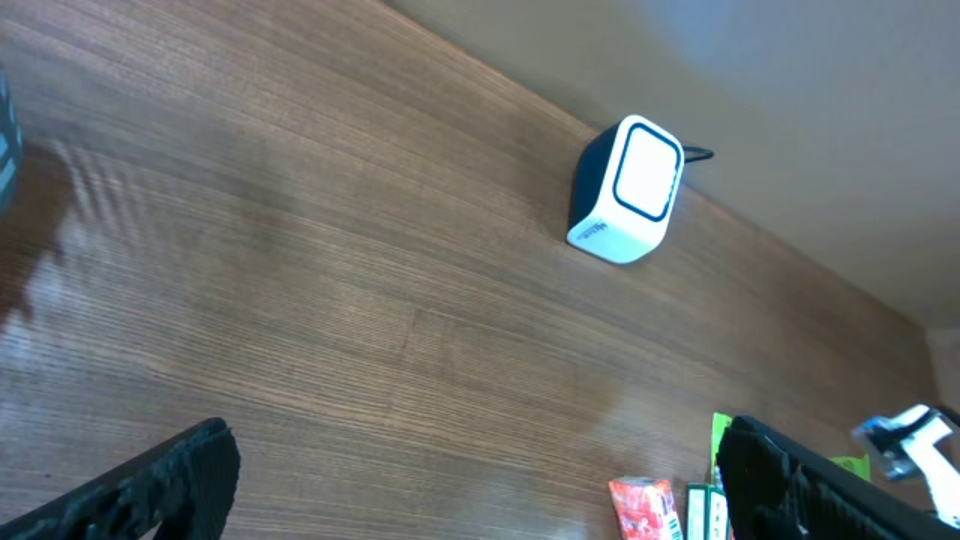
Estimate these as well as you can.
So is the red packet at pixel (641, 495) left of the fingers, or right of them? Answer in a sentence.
Relative to my fingers, the red packet at pixel (641, 495) is on my right.
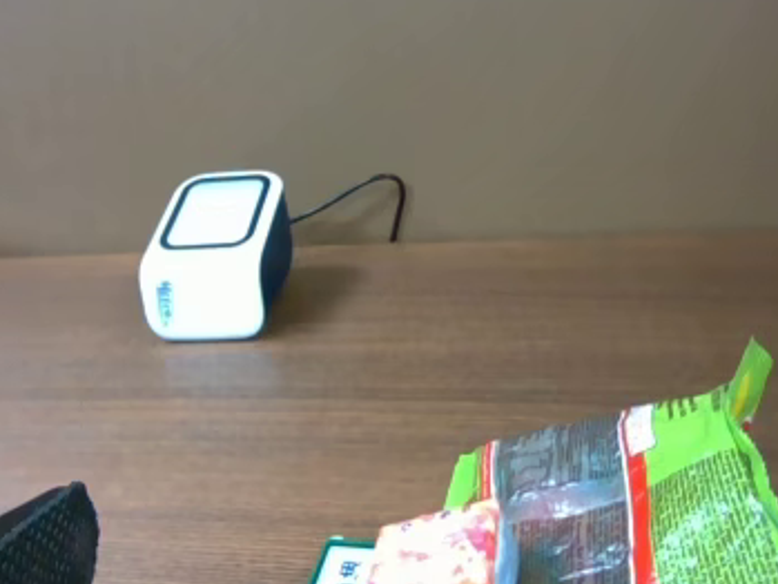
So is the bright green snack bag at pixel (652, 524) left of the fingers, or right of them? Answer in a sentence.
Relative to my fingers, the bright green snack bag at pixel (652, 524) is on my right.
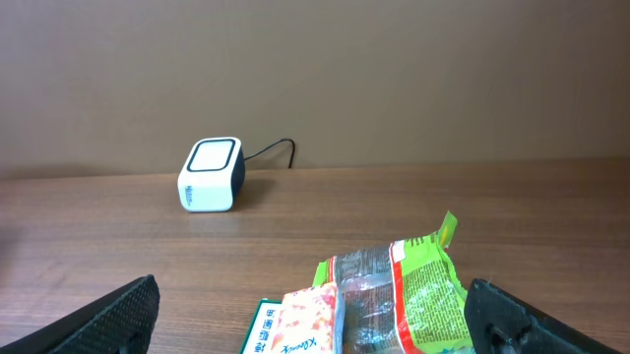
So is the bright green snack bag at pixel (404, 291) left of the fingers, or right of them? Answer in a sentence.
Relative to my fingers, the bright green snack bag at pixel (404, 291) is on my right.
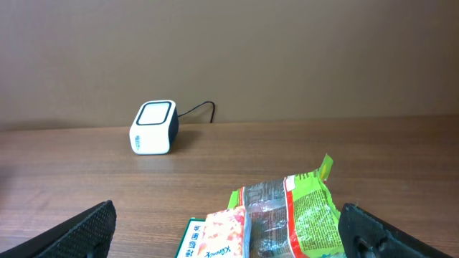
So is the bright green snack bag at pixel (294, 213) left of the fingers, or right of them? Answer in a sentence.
Relative to my fingers, the bright green snack bag at pixel (294, 213) is on my right.
